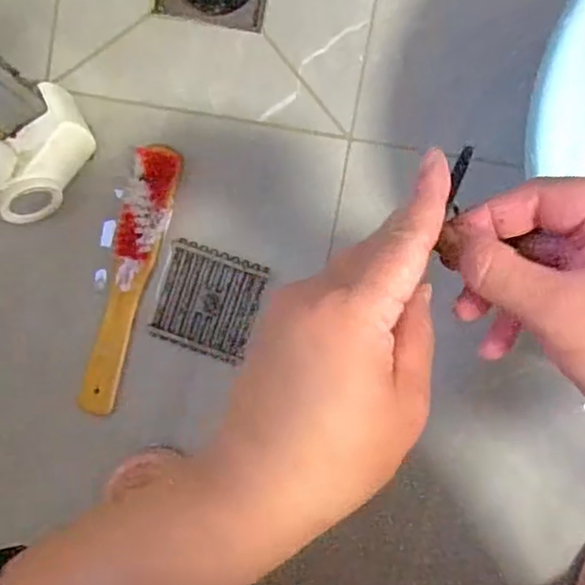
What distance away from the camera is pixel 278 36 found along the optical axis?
514mm

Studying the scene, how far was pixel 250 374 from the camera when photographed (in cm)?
21.2

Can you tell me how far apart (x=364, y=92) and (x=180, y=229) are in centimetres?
19.5

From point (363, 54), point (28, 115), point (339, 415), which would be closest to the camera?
point (339, 415)

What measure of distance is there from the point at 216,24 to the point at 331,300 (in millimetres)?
403

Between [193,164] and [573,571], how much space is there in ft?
1.564

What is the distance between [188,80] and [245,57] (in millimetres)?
53

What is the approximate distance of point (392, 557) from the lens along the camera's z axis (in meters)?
0.553

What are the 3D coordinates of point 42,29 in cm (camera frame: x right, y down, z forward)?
(-21.8, -22.9, 52.3)

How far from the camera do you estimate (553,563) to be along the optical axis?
1.714ft

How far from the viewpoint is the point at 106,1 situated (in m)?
0.524

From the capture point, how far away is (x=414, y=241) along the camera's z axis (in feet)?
0.704

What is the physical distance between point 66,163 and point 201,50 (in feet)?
0.496

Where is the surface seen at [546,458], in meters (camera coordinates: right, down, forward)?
(0.217, 0.142, 0.521)

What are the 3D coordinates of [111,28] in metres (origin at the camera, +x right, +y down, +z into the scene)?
(-0.158, -0.231, 0.525)

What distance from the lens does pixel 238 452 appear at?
0.677 ft

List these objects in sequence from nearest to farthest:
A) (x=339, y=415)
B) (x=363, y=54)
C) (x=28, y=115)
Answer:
1. (x=339, y=415)
2. (x=28, y=115)
3. (x=363, y=54)

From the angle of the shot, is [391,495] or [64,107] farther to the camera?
[391,495]

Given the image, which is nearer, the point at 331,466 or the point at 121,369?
the point at 331,466

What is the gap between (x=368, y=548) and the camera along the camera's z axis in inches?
22.00

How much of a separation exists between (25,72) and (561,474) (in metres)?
0.577

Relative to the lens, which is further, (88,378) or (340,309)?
(88,378)

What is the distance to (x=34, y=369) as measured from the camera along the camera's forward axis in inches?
22.25
